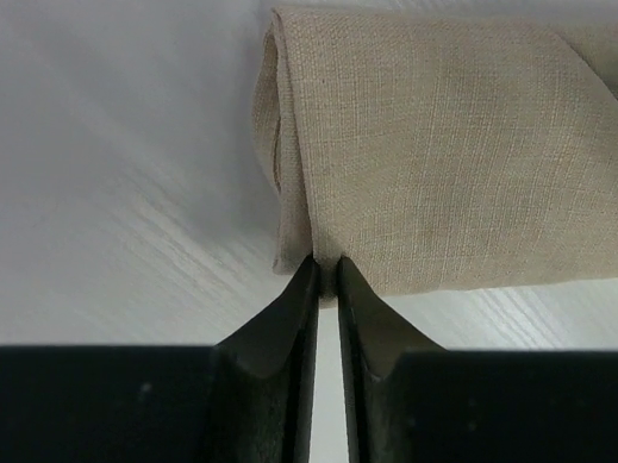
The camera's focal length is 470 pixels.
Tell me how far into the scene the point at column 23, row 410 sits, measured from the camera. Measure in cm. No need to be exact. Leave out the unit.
3
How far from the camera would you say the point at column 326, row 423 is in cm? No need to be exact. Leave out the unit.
21
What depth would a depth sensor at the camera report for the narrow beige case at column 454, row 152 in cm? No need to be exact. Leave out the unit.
14
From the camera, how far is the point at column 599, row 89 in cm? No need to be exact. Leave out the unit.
13
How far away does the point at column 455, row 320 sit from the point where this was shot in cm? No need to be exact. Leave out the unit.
19
